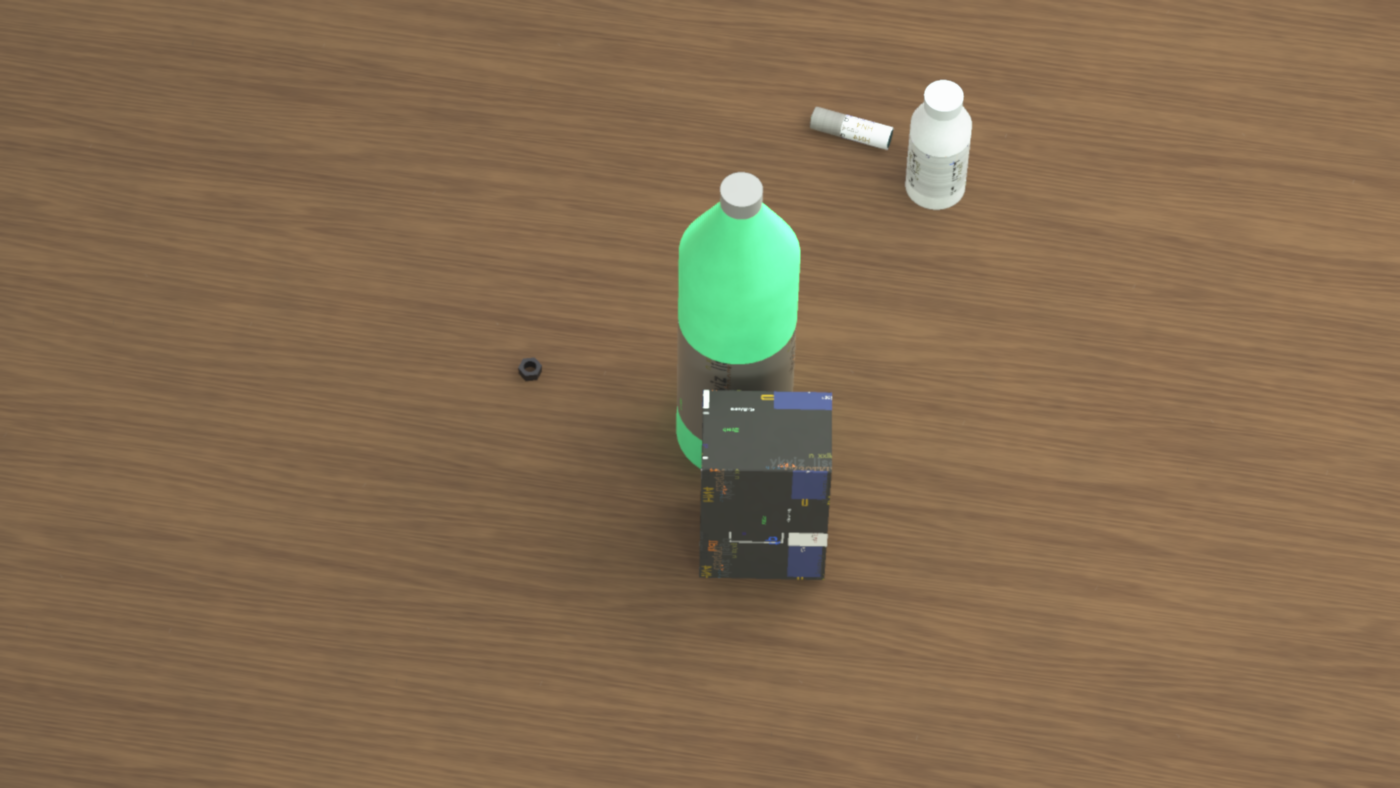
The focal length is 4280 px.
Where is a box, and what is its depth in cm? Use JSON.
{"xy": [765, 484], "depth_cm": 310.6}
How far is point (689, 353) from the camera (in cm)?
315.7
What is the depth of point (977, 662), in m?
3.179
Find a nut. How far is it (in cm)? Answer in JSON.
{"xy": [527, 364], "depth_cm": 331.7}
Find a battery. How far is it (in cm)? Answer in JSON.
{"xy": [851, 128], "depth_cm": 343.3}
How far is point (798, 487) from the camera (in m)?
3.109
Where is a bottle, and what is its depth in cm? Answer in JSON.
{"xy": [734, 304], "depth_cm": 307.4}
